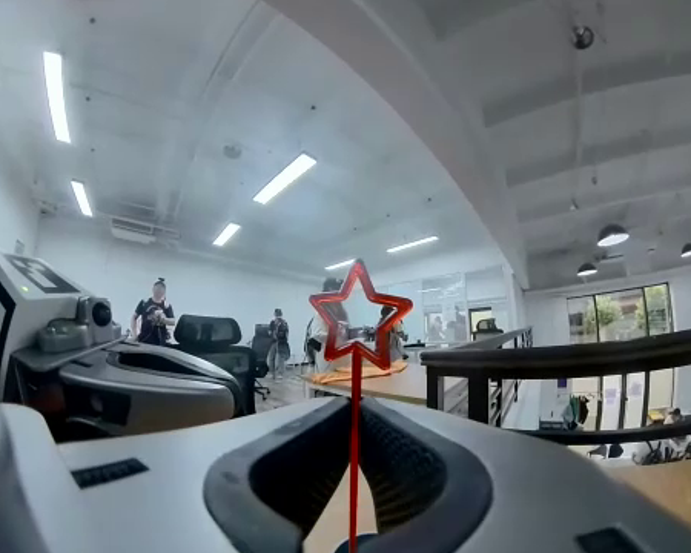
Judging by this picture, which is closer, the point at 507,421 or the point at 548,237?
the point at 507,421

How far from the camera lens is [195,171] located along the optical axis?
3.553 metres

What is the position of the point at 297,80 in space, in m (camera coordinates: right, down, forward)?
(-0.571, -2.214, 2.198)

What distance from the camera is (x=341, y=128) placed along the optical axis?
9.596ft

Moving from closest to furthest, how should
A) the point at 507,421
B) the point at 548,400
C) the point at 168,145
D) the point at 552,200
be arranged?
the point at 507,421 < the point at 168,145 < the point at 552,200 < the point at 548,400

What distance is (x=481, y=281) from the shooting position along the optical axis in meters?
5.368

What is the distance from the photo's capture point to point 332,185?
423.2 centimetres

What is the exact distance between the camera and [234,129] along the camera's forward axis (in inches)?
111.25

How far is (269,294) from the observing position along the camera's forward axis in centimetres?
652.3

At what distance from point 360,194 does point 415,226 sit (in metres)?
1.947

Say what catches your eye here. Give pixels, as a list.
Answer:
- star stick (355, 437)

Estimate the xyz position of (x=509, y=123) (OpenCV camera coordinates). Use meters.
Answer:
(2.197, -2.133, 2.454)

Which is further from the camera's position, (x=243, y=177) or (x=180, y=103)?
(x=243, y=177)

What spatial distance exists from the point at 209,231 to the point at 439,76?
5931 millimetres

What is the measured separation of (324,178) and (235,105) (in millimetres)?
1936

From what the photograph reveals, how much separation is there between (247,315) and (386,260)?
4.063 meters

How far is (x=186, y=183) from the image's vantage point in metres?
3.574

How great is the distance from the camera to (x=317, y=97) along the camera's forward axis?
243.3 centimetres
